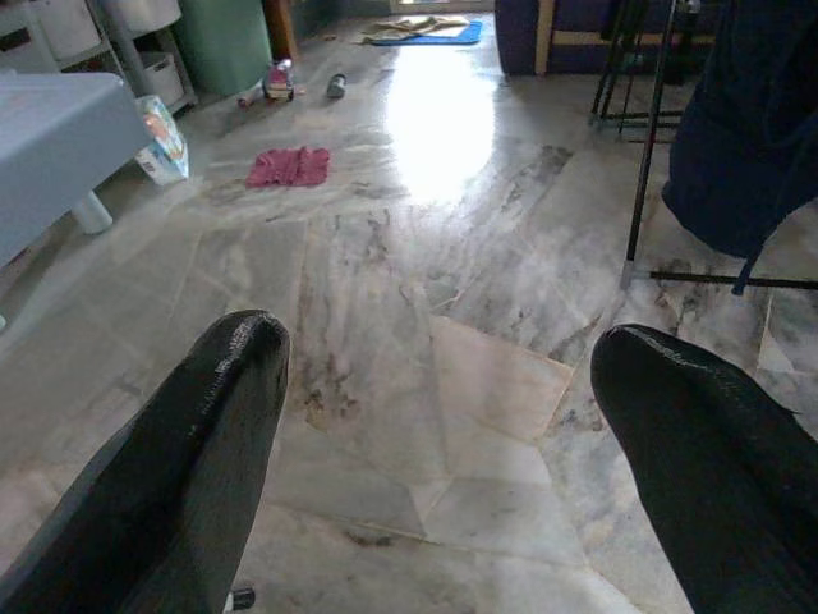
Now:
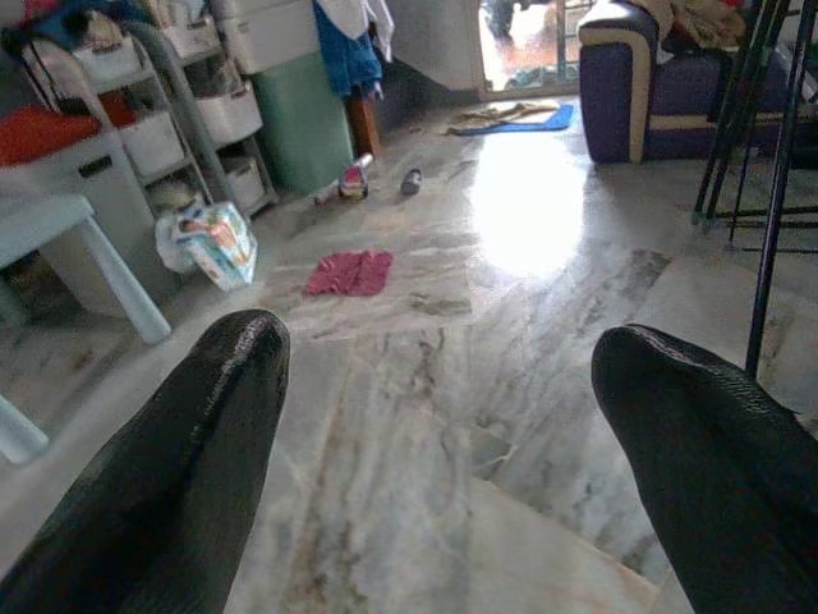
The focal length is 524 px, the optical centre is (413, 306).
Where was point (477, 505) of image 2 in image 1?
[436, 333]
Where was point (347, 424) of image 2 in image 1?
[314, 285]
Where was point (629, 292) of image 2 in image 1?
[541, 177]
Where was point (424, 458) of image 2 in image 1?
[388, 304]
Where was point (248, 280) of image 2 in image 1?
[185, 175]
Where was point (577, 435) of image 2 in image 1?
[509, 280]
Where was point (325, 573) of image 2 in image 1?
[318, 390]
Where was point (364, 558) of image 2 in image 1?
[350, 376]
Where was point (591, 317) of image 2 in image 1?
[512, 197]
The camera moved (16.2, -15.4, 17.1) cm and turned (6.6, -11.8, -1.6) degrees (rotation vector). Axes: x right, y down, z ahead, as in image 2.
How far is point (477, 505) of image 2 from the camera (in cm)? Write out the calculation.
In image 1: (436, 333)
Lens distortion: small
With the camera's turn undone = (436, 333) rotated by (-6.6, 11.8, 1.6) degrees = (546, 398)
Disparity in y = 398 - 505 = -107 px
Pixels from centre = 398 - 306 = 92 px
Depth = (focal length * move down - pixels from centre * move ahead) / disparity = (524 * (-15.4) - 92 * 17.1) / (-107) = (-8069.6 - 1573.2) / (-107) = -9642.8 / (-107) = 90.1 cm
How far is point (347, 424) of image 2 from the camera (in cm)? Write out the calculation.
In image 1: (314, 285)
Lens distortion: small
With the camera's turn undone = (314, 285) rotated by (-6.6, 11.8, 1.6) degrees = (423, 344)
Disparity in y = 344 - 424 = -80 px
Pixels from centre = 344 - 306 = 38 px
Depth = (focal length * move down - pixels from centre * move ahead) / disparity = (524 * (-15.4) - 38 * 17.1) / (-80) = (-8069.6 - 649.8) / (-80) = -8719.4 / (-80) = 109.0 cm
